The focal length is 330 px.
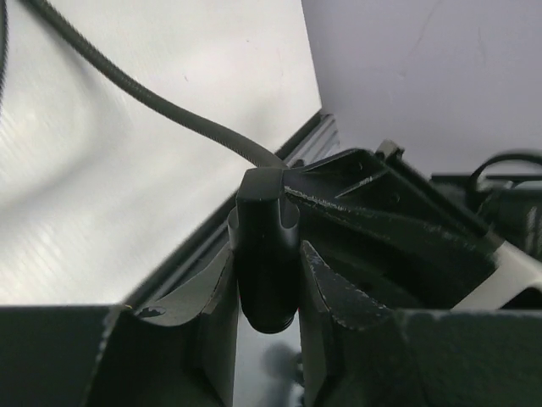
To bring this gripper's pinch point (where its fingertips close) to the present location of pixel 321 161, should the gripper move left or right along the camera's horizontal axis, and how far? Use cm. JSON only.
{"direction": "right", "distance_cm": 2.9}

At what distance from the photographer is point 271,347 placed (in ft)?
1.948

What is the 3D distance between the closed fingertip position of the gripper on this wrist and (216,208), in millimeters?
314

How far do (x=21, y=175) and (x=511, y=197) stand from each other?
1.181ft

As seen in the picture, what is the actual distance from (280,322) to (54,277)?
0.242 metres

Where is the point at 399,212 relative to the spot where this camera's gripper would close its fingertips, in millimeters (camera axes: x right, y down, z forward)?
(70, -15, 30)

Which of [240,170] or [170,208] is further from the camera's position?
[240,170]

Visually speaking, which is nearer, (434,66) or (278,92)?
(278,92)

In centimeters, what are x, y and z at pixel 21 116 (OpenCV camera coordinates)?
(-19.3, -7.1, 25.2)

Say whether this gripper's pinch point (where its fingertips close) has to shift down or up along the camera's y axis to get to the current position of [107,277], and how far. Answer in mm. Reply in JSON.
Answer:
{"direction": "down", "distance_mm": 50}

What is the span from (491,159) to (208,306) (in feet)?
2.379

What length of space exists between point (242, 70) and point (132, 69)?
191mm

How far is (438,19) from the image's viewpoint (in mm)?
597

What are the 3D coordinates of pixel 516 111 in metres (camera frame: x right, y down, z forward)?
(0.462, -0.185, 0.624)

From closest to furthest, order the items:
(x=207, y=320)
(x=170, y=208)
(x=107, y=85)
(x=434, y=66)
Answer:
(x=207, y=320) < (x=107, y=85) < (x=170, y=208) < (x=434, y=66)

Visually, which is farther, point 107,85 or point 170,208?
point 170,208

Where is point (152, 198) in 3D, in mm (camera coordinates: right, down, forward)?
(-132, -11, 360)

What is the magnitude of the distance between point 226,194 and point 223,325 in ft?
1.275

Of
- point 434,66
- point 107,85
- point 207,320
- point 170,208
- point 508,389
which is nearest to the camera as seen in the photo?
point 508,389

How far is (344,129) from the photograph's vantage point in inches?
31.23

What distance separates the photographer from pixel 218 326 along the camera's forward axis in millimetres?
77

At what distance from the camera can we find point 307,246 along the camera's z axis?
0.134 meters

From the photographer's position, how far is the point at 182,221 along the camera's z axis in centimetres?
40.2

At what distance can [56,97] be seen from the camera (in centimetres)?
27.2

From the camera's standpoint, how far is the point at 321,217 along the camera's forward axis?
0.169 metres

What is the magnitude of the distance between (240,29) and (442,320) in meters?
0.524

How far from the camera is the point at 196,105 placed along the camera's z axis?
411 mm
